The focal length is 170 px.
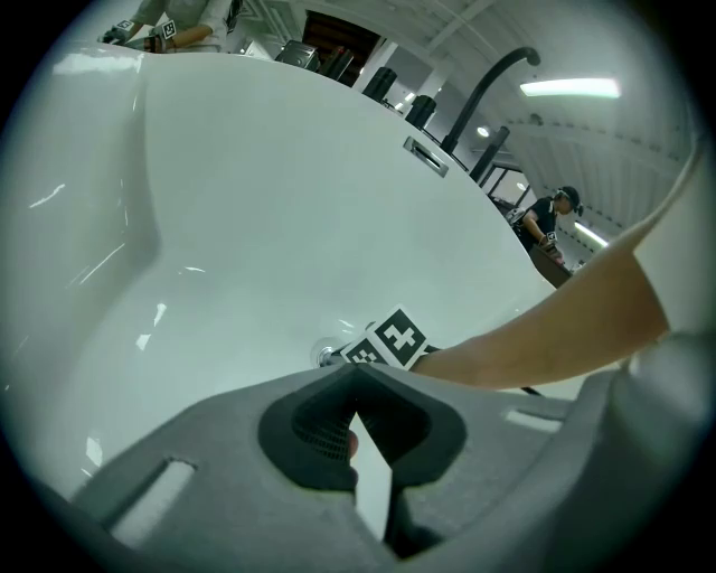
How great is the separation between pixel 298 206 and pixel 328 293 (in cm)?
19.0

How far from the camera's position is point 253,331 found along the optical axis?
1.160 ft

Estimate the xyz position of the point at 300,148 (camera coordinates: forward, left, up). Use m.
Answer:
(0.237, 0.103, 0.239)

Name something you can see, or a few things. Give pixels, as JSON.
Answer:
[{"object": "dark curved spout", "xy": [486, 78]}, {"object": "ceiling light", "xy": [568, 86]}]

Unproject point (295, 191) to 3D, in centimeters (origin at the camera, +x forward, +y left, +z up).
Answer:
(27.3, 11.5, 16.9)

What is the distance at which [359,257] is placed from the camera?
0.351m

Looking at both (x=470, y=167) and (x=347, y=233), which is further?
(x=470, y=167)

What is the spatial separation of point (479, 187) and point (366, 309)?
1.348 feet

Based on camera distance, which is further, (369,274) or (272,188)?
(369,274)

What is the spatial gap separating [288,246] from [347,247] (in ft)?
0.389

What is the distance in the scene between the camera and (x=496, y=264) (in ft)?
1.453

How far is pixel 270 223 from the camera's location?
28.9 centimetres

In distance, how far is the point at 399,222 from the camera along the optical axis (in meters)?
0.333

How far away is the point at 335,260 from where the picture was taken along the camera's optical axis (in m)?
0.343

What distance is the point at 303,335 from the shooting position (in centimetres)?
39.1

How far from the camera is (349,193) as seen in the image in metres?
0.291

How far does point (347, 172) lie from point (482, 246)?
399 millimetres
